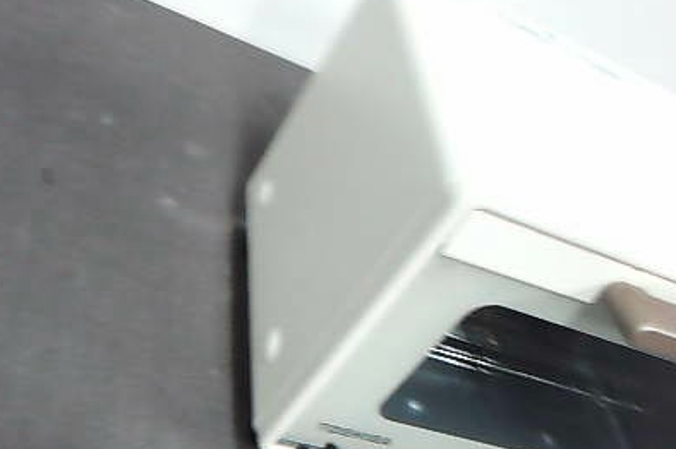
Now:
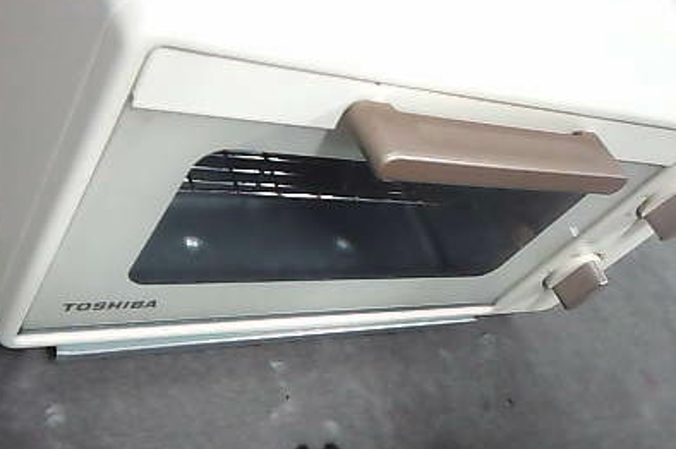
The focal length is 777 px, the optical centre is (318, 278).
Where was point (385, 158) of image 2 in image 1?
[639, 327]
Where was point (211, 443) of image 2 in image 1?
out of view
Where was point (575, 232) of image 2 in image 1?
out of view
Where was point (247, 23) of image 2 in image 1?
[544, 203]
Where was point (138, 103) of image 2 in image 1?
[446, 251]
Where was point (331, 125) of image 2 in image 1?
[590, 300]
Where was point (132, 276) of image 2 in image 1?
[380, 411]
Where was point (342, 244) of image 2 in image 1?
[545, 437]
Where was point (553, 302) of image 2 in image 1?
out of view
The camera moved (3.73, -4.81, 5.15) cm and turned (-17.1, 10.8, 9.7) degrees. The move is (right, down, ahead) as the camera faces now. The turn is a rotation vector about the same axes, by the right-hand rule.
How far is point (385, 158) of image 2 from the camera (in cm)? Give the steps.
Match in image 1: (639, 327)
Lens distortion: small
With the camera's turn undone = (639, 327) rotated by (17.1, -10.8, -9.7) degrees = (470, 54)
Parallax in y = 54 - 158 = -104 px
Pixels from centre = 54 - 278 = -224 px
Depth = (focal length * move down - pixels from centre * move ahead) / parallax = (777 * (-4.81) - (-224) * 5.15) / (-104) = (-3737.37 - (-1153.6)) / (-104) = -2583.77 / (-104) = 24.8 cm
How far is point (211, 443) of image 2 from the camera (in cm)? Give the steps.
Match in image 1: out of view, so can't triangulate
Depth ~ 38.2 cm
